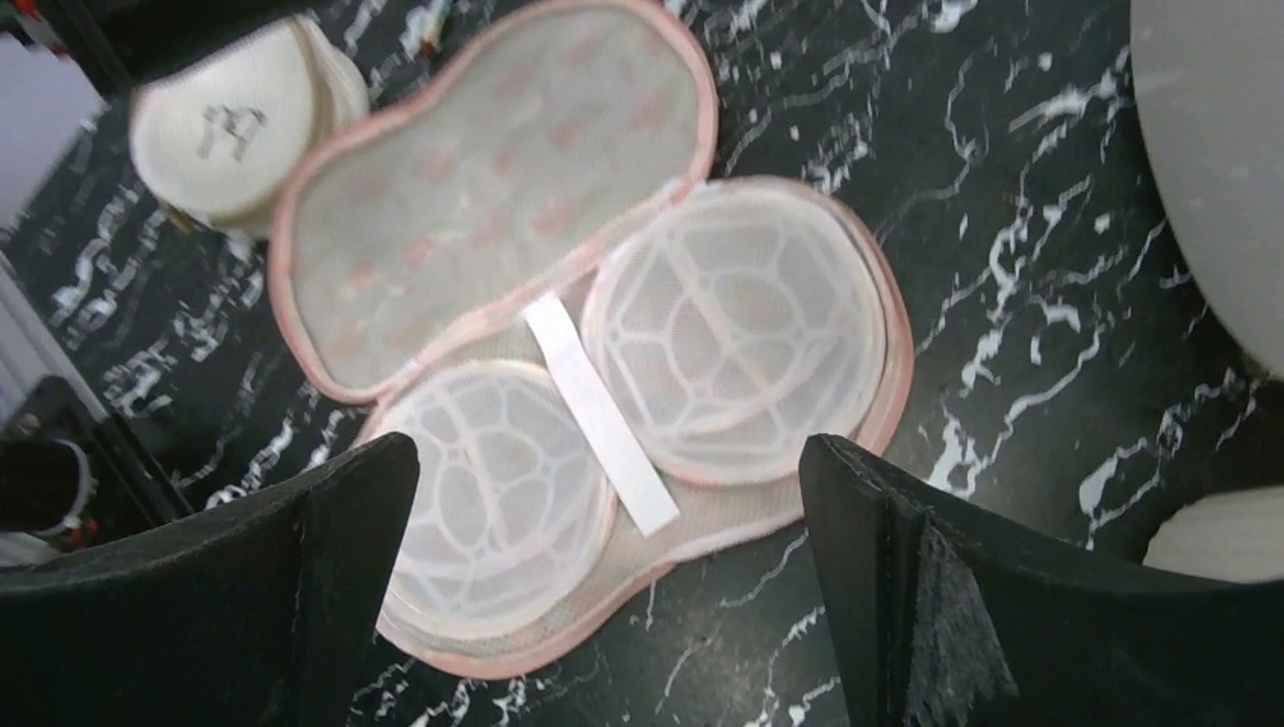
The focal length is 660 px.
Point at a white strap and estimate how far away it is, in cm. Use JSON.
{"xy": [626, 465], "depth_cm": 32.7}
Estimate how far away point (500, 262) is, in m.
0.396
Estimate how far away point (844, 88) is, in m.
0.355
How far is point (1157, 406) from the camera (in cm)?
28.1
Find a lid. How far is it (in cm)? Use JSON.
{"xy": [447, 211], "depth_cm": 41.8}
